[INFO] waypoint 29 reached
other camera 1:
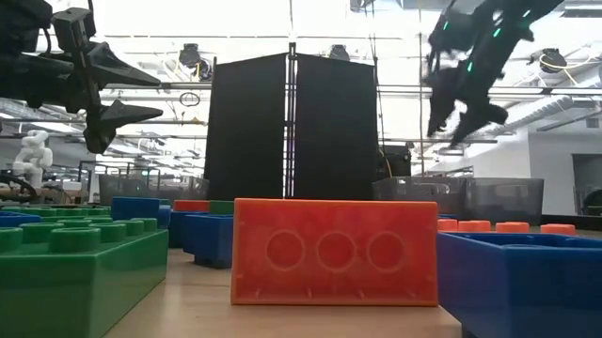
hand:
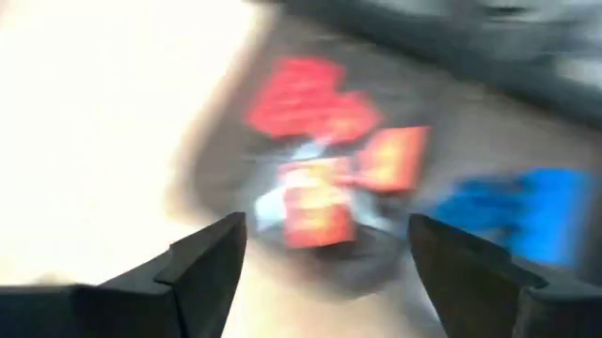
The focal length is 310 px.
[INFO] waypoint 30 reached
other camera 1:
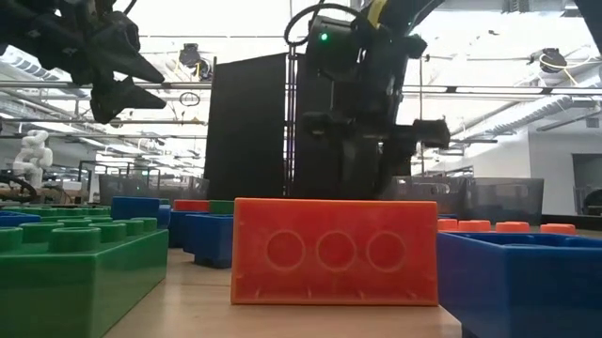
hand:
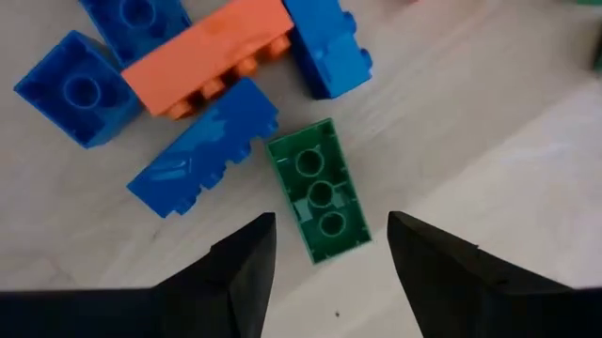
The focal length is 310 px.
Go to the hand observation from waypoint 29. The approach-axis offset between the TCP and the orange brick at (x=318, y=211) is 11.5 cm.
